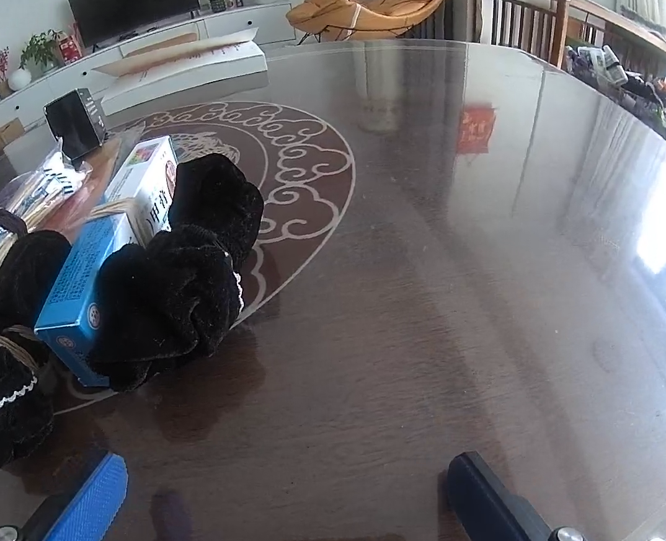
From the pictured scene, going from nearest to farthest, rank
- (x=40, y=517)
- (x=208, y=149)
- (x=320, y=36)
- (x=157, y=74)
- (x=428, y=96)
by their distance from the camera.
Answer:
(x=40, y=517) < (x=208, y=149) < (x=428, y=96) < (x=157, y=74) < (x=320, y=36)

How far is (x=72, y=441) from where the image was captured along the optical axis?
115 mm

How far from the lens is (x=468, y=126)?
288 millimetres

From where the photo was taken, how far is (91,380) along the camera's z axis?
12.3 centimetres

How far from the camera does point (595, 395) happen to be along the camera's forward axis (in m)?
0.125

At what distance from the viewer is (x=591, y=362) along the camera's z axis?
13.5 centimetres

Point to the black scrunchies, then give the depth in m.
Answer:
(178, 285), 0.112 m

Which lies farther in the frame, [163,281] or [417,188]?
[417,188]

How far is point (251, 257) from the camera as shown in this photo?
18.1 centimetres

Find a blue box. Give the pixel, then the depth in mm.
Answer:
(85, 297), 108 mm

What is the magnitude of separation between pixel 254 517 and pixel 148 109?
0.422 m

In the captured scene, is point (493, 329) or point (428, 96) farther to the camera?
point (428, 96)

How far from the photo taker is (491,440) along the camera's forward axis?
0.380 ft

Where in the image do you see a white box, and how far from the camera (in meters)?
[147, 173], 0.168 meters

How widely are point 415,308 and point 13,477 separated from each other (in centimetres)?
18.9

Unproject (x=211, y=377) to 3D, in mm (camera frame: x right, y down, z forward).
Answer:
(-46, 40, 136)

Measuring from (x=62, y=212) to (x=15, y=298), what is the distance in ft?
0.416

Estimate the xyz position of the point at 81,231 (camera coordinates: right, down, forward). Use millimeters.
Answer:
(-106, -22, 138)

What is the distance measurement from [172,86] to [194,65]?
0.037 meters

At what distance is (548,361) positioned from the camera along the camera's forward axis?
0.137 metres
